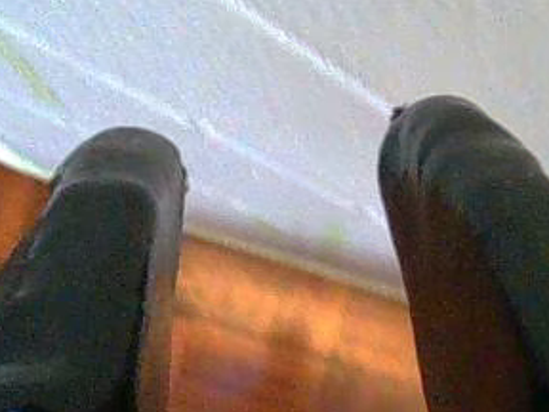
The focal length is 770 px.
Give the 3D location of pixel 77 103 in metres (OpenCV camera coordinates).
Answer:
(-0.091, -0.046, 0.357)

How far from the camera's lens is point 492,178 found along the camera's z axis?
79 millimetres

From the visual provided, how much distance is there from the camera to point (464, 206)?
7.5cm

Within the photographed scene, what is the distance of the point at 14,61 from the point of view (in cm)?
31.9

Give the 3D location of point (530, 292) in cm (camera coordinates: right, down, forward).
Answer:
(2.1, 0.7, 6.3)

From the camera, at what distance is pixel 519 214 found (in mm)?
71

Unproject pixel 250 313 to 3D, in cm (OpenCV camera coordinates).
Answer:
(-2.2, 9.9, 70.3)

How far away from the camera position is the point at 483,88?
0.196 metres

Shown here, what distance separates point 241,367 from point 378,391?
4.96 inches

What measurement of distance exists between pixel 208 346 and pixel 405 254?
601 millimetres

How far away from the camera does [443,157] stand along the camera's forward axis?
0.091 m

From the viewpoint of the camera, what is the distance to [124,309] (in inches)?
2.52

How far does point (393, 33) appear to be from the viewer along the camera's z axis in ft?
0.602

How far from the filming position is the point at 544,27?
16.1 cm

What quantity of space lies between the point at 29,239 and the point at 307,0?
0.122 metres
